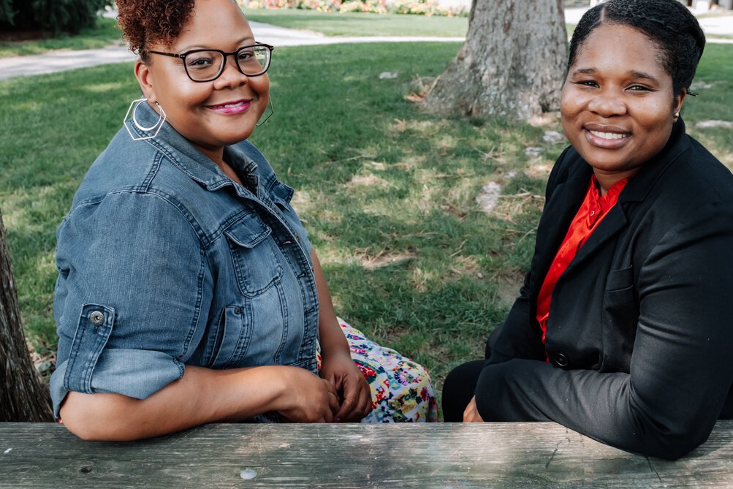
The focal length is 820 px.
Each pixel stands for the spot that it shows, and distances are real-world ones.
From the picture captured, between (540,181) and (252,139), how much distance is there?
2344 millimetres

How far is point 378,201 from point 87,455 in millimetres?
3731

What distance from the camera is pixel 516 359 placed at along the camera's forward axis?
1.89 meters

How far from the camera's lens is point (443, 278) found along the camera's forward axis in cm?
413

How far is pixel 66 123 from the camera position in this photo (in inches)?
285

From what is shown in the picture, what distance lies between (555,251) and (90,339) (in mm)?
1069

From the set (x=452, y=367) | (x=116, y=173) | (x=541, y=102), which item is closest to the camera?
(x=116, y=173)

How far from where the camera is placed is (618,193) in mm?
1778

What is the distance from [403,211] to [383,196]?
0.98ft

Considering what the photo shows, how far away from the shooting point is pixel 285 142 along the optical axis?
631cm

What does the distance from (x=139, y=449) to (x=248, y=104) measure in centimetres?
76

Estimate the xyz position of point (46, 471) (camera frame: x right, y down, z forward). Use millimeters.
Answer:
(-557, 397, 1470)

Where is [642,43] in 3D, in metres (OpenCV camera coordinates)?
(0.57, -0.42, 1.65)

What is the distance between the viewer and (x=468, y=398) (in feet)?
7.73

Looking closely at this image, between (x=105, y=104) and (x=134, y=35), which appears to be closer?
(x=134, y=35)

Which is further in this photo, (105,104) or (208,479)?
(105,104)

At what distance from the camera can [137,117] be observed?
1791 millimetres

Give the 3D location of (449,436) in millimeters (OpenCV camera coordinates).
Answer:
(158, 362, 1534)

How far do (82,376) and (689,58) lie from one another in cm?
135

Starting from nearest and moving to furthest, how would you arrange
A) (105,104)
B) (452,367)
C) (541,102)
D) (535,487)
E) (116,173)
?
(535,487), (116,173), (452,367), (541,102), (105,104)

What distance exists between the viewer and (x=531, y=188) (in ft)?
17.3

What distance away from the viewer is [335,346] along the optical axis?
2.26 meters
